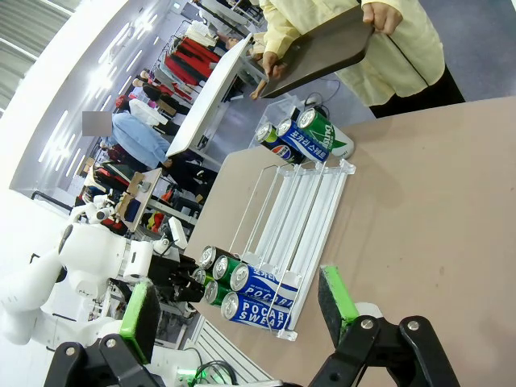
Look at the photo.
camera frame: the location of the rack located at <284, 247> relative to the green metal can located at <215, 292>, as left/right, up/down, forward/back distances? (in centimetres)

Right 14.3 centimeters, up 7.2 centimeters and forward 11.0 centimeters

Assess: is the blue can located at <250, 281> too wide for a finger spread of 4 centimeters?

Yes

